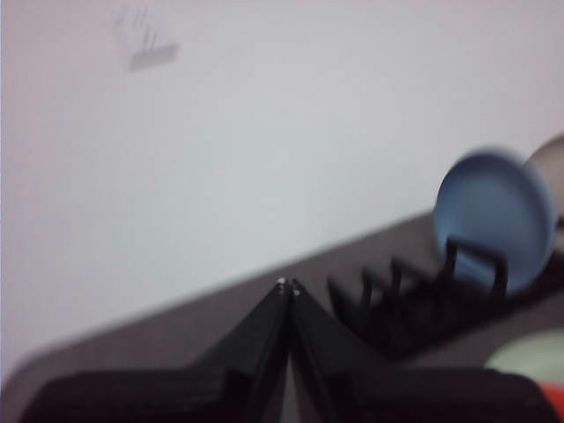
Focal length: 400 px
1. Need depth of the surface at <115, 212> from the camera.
736 millimetres
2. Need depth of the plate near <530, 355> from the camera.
409 millimetres
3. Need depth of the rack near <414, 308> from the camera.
536 millimetres
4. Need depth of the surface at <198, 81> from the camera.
740 millimetres
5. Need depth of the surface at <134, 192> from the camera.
740 millimetres
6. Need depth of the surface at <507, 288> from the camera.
503 millimetres
